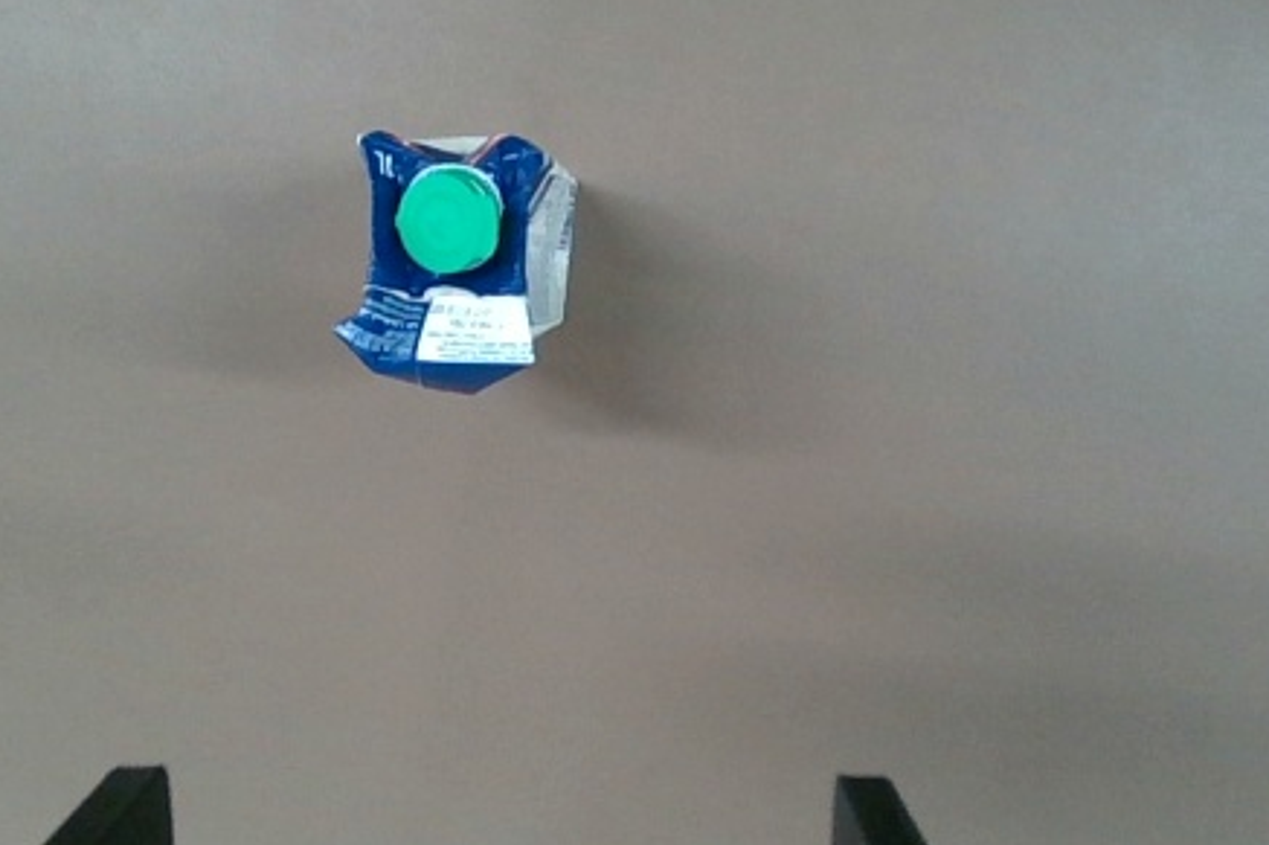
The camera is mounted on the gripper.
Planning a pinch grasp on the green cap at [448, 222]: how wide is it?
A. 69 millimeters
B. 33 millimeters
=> B
